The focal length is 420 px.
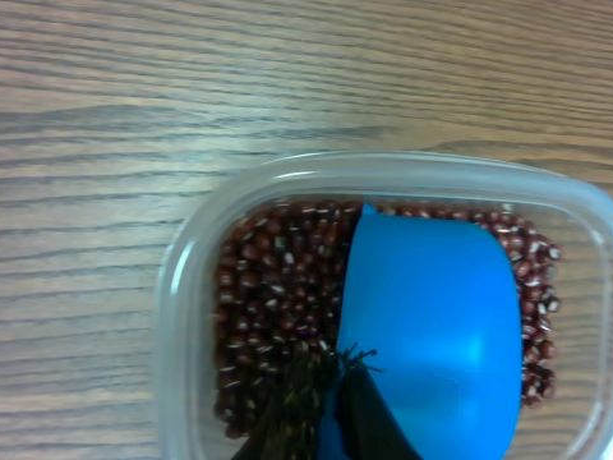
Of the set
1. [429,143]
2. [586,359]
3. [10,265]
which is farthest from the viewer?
[586,359]

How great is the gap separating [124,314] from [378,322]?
0.394 feet

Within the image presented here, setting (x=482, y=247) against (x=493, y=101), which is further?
(x=493, y=101)

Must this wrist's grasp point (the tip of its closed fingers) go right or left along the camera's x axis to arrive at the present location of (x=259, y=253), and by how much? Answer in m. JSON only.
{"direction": "left", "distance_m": 0.023}

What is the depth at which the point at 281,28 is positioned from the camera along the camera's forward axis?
0.595 feet

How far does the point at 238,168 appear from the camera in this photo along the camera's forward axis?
0.597 ft

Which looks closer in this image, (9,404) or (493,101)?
(9,404)

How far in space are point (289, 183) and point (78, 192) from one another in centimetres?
8.5

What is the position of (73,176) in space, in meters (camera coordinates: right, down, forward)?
(-0.093, -0.021, 0.173)

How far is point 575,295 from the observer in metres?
0.21

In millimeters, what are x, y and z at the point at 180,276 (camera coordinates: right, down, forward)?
(-53, 20, 179)

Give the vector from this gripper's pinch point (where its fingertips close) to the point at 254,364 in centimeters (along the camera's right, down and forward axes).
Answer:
(-2.5, 1.3, 5.2)

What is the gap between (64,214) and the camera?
0.17 metres

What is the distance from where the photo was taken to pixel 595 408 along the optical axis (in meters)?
0.22

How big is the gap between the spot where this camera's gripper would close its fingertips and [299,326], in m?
0.05

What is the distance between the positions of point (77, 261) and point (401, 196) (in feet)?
0.46

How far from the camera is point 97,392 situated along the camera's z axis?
0.18 meters

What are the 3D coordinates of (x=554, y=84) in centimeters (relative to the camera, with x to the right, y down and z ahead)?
(12.8, -7.5, 20.3)

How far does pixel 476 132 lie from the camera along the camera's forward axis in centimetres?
19.8

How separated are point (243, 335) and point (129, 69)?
0.383 ft

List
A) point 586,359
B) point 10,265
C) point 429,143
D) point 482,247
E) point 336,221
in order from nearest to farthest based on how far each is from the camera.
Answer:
1. point 482,247
2. point 336,221
3. point 10,265
4. point 429,143
5. point 586,359

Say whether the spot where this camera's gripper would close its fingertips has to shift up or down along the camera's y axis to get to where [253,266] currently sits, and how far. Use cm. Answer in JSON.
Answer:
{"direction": "up", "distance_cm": 2.2}

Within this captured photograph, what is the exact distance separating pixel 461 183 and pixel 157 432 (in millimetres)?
177

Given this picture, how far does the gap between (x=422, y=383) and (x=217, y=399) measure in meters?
0.08

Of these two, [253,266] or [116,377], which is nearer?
[253,266]

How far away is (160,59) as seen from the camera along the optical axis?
0.17 m

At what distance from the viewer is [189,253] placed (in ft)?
0.59
